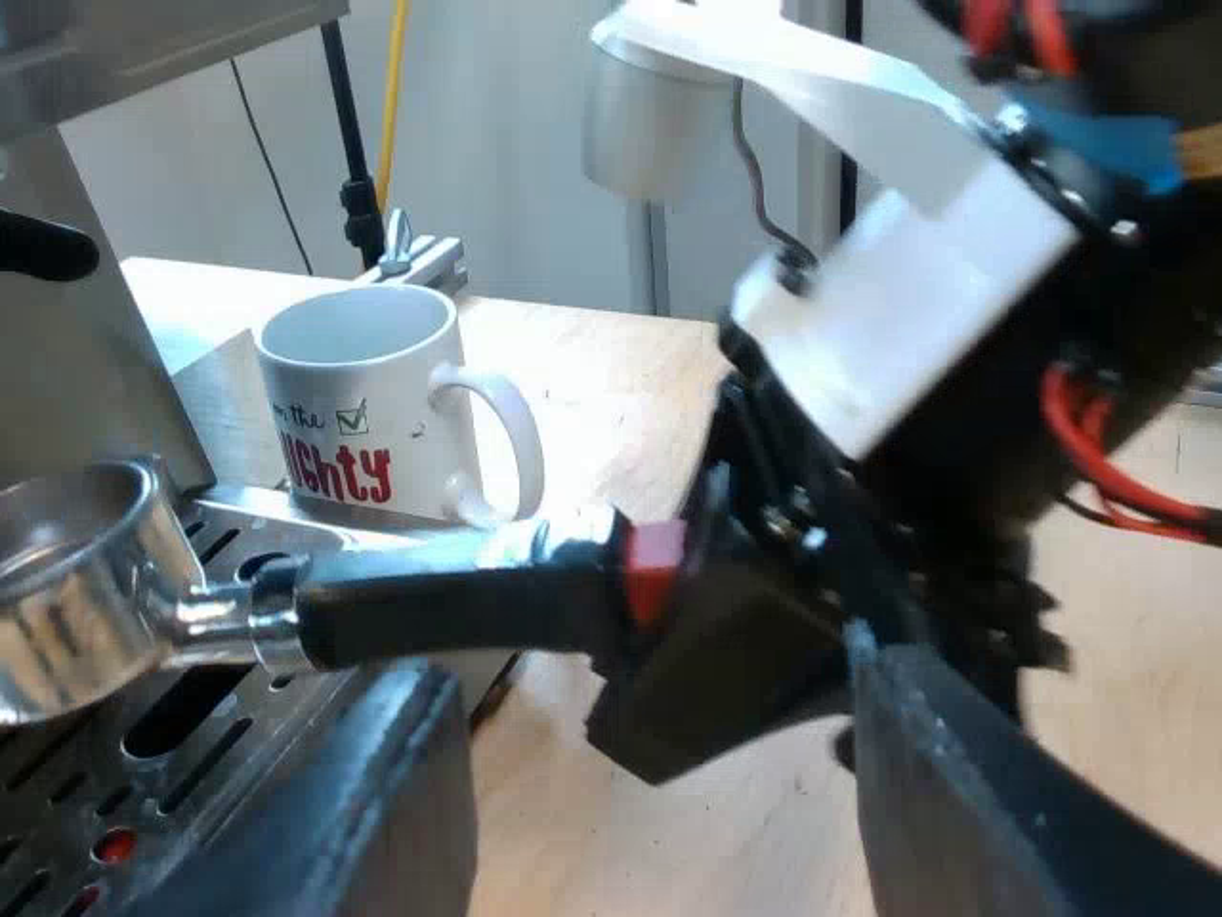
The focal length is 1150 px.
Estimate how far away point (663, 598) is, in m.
0.23
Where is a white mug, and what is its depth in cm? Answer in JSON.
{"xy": [367, 377], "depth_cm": 43.9}
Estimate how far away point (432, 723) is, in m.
0.11
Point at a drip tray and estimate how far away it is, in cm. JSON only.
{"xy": [117, 788], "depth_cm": 31.0}
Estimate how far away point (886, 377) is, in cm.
19.2
